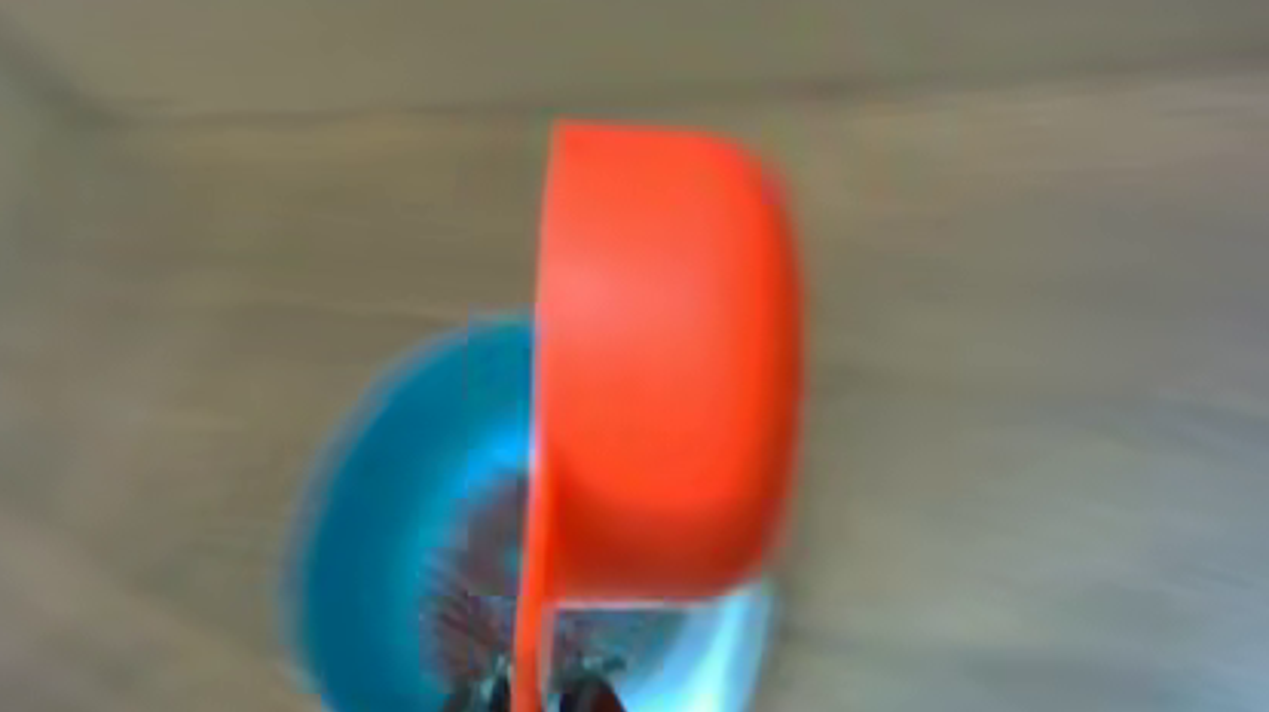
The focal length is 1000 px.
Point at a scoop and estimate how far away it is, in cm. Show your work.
Pixel: (671, 297)
Endpoints: (534, 472), (787, 488)
Apparent size = sqrt((787 - 534)^2 + (488 - 472)^2) = 254 px
True size: about 2.6 cm
Depth = focal length * true size / apparent size = 1000 * 2.6 / 254 = 10.2 cm
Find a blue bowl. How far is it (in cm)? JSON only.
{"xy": [432, 438], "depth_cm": 43.0}
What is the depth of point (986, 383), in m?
0.39
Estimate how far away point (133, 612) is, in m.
0.60
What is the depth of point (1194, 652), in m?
0.31
